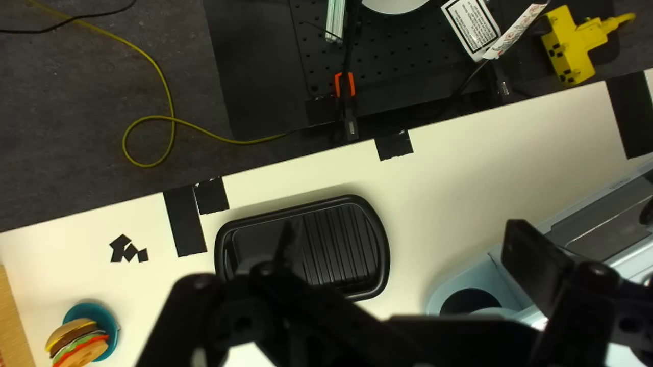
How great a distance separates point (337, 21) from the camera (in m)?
0.63

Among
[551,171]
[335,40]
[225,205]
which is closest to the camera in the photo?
[551,171]

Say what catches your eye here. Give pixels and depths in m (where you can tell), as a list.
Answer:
- oven [479, 277]: 0.538 m
- black ridged pan [384, 239]: 0.552 m
- toy burger [77, 344]: 0.581 m
- yellow power strip [569, 48]

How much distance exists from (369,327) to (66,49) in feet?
6.06

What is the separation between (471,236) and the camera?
549 millimetres

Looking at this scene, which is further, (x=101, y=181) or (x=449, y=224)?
(x=101, y=181)

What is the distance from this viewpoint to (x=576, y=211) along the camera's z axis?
486 mm

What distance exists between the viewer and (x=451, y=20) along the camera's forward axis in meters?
0.63

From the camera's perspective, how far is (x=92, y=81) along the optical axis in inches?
58.58

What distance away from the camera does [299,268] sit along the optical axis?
0.58 meters

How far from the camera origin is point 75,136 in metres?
1.51

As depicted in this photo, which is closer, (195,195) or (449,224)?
(449,224)

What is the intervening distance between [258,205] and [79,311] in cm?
36.7

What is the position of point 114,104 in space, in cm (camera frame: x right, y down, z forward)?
(-84.7, -31.8, 148.3)

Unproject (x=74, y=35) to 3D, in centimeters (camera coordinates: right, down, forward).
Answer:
(-100.8, -58.9, 148.5)

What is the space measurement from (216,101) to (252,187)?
3.132ft

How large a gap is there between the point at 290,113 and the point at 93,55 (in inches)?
47.81

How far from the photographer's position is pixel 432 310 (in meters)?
0.55
